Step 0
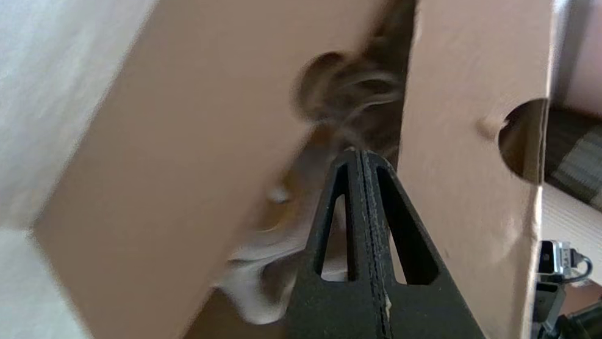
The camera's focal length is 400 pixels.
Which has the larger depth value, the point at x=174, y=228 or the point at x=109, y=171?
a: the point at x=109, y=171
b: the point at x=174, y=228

a

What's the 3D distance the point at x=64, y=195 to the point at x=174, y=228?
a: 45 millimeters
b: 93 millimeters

b

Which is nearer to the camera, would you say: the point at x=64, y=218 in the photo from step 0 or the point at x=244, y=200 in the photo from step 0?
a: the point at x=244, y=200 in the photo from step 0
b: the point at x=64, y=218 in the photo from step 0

a

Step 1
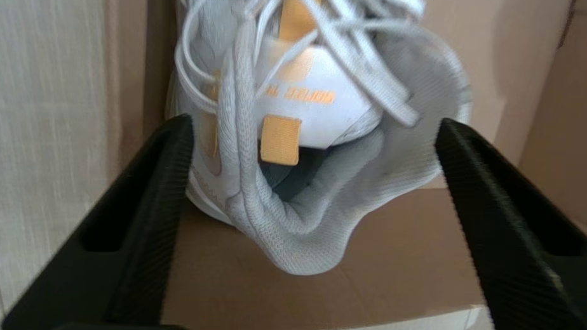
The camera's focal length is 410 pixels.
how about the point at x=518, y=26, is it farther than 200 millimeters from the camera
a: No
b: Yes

b

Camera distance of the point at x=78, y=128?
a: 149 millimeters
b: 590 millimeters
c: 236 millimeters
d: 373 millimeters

c

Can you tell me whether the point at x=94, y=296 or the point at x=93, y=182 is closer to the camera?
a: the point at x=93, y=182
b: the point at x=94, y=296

b

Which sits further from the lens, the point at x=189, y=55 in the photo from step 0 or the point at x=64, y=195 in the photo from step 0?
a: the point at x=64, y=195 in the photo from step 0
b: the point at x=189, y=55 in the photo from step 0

a

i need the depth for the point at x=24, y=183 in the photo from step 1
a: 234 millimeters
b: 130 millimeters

a

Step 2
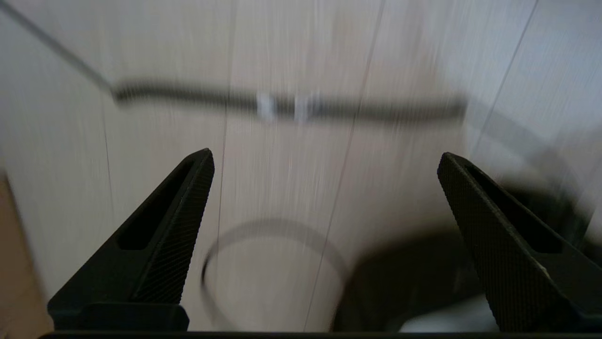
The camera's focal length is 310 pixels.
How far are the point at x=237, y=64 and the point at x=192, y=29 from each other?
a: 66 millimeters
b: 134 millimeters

a

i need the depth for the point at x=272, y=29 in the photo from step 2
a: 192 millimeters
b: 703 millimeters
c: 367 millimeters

c

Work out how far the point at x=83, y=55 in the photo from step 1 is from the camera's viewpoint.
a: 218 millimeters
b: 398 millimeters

a

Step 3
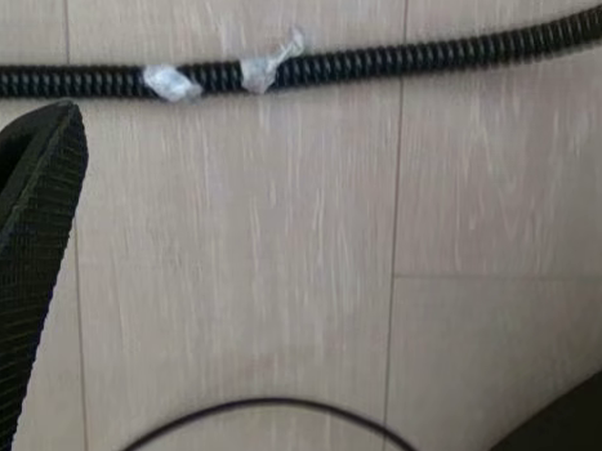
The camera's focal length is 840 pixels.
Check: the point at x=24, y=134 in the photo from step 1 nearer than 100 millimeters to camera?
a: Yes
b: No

b

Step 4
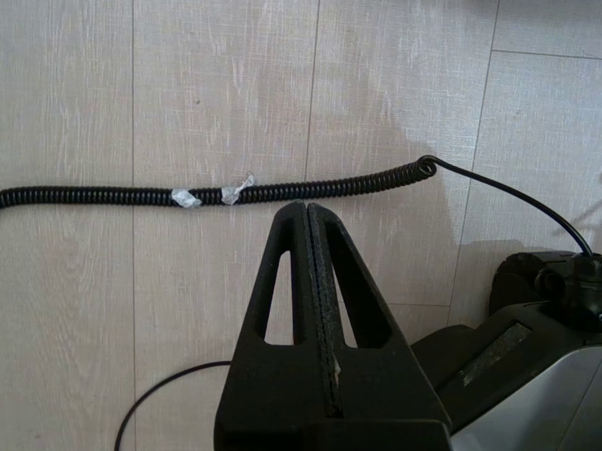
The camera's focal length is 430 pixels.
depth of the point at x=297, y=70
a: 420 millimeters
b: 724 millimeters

a

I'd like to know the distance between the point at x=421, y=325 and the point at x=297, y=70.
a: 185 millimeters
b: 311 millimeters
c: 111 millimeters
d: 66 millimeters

b

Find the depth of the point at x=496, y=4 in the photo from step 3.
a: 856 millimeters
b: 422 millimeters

b

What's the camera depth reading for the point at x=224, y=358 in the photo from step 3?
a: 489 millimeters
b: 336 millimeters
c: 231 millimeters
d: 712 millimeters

a

